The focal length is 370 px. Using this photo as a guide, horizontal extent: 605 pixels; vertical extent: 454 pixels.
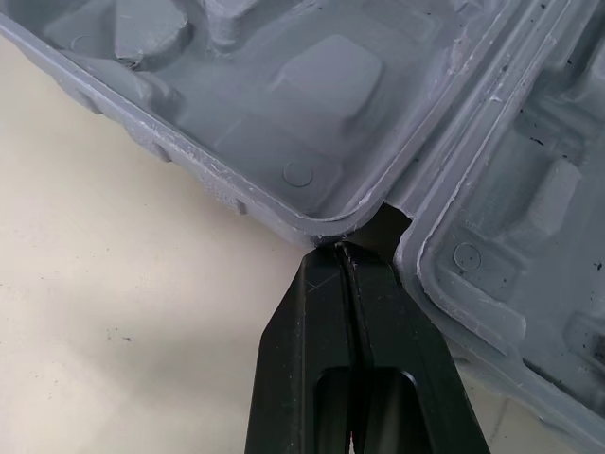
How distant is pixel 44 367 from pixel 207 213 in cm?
5.3

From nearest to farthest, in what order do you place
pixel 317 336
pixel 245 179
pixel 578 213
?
pixel 317 336 < pixel 245 179 < pixel 578 213

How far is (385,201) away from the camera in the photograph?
0.284 feet

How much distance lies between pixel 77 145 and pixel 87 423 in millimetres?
69

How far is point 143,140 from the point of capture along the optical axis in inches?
3.69

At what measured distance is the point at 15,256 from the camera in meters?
0.093

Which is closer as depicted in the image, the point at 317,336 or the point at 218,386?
the point at 317,336

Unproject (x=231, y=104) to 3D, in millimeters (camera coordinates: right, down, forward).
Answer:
(-21, -36, 108)

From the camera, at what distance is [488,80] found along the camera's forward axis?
0.097 metres

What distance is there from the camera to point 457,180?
87 millimetres

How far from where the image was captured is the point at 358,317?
0.217ft

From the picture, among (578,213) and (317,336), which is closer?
(317,336)

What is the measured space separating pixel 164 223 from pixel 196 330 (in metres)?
0.029

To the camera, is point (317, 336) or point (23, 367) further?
point (23, 367)

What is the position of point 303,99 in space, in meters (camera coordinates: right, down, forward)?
(0.000, -0.037, 0.109)

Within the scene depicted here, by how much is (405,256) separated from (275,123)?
0.175ft

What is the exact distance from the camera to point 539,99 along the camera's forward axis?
113 mm

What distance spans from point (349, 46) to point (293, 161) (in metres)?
0.047

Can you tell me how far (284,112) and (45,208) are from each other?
69mm

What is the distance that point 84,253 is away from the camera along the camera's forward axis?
3.76 inches

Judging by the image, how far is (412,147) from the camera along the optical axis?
0.299 feet

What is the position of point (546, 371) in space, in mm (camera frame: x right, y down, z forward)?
(57, 34, 86)

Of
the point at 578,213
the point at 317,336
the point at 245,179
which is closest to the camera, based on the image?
the point at 317,336
